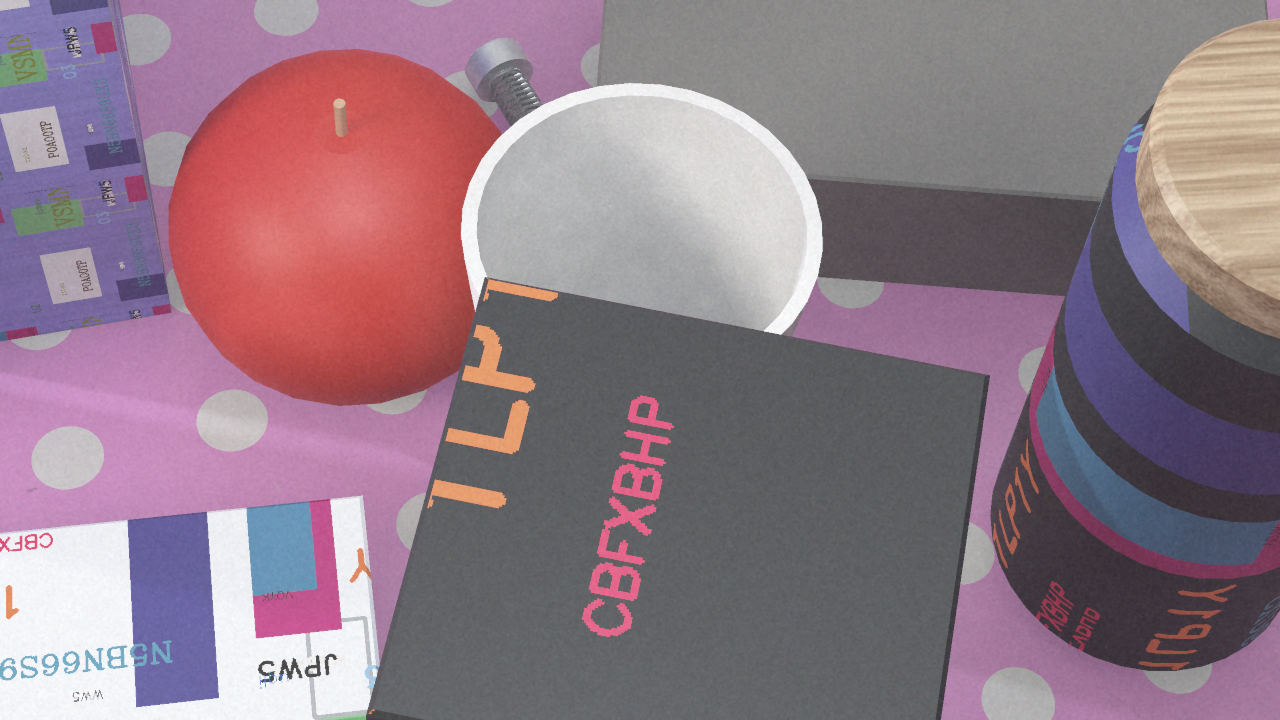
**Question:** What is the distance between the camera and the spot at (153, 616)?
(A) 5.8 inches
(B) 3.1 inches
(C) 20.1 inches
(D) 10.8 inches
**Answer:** C

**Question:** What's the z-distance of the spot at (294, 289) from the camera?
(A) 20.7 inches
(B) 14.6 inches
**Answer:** A

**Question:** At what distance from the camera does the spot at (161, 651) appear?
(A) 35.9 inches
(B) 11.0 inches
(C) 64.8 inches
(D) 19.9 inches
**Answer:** D

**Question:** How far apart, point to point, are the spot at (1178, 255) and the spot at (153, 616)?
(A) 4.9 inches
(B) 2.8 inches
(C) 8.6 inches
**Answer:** C

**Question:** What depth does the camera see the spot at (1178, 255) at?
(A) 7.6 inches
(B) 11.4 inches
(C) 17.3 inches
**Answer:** C

